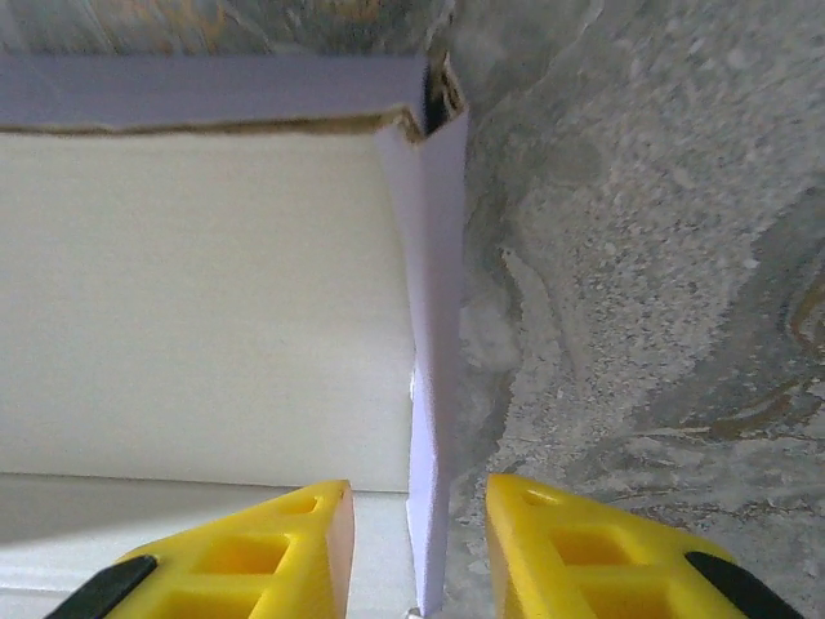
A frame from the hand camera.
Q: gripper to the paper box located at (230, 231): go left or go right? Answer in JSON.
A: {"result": "left"}
